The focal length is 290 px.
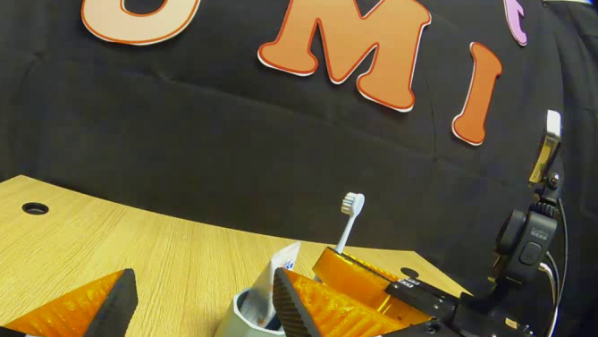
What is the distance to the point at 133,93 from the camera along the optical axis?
0.497 m

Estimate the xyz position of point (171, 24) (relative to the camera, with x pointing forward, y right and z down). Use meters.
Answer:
(0.478, -0.241, -0.343)

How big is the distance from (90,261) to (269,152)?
42.4 cm

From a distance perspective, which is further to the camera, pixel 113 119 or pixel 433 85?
pixel 433 85

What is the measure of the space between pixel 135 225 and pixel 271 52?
1.607 feet

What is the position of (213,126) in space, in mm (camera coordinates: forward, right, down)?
(562, -174, -99)

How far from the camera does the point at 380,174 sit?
69.8cm

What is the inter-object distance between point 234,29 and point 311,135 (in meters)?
0.304

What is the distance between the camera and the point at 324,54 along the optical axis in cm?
57.3

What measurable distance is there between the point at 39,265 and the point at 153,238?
0.776 feet

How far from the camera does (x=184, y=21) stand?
1.587 feet

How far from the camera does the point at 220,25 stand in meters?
0.506

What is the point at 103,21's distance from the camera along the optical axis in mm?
433

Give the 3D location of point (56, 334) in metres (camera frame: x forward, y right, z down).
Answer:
(0.056, -0.077, 0.070)

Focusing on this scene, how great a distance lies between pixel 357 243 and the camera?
74.1 cm

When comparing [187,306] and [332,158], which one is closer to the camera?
[187,306]

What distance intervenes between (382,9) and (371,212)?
1.848 ft

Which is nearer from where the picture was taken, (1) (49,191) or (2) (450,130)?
(1) (49,191)

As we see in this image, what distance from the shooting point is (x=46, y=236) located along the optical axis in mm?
307

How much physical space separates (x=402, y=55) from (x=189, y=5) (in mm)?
499

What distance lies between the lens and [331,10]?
0.546m
